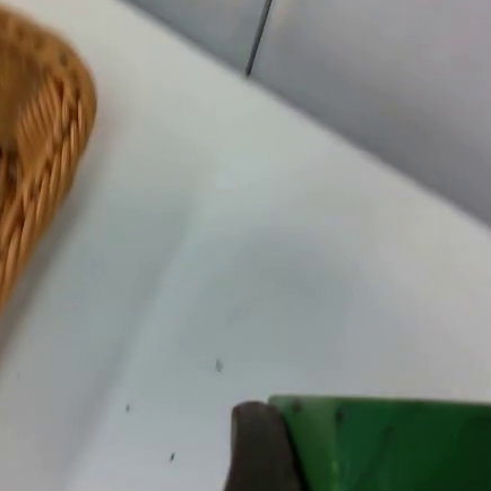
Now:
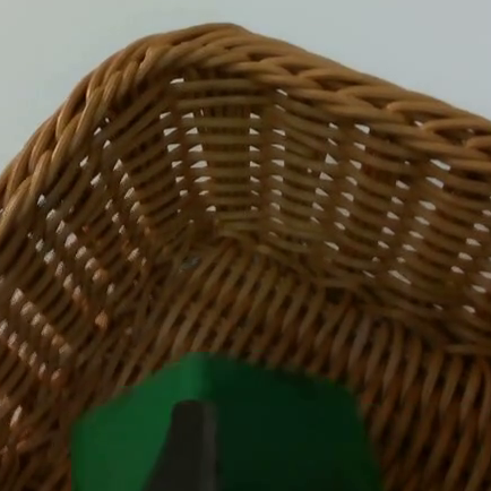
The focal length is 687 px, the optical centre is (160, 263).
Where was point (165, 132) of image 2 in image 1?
out of view
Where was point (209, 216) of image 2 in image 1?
out of view
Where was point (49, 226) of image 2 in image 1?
out of view
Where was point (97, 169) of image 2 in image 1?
out of view
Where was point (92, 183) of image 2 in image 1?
out of view
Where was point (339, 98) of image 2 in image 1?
out of view
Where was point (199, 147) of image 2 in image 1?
out of view
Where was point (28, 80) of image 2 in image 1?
out of view
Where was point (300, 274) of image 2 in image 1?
out of view
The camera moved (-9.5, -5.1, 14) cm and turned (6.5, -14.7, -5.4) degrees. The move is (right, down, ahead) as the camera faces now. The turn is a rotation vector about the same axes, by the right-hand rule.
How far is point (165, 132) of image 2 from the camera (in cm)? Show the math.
Match in image 1: out of view, so can't triangulate
Depth ≈ 20.7 cm
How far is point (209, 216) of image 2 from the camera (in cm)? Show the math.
Match in image 1: out of view, so can't triangulate
Depth ≈ 22.6 cm
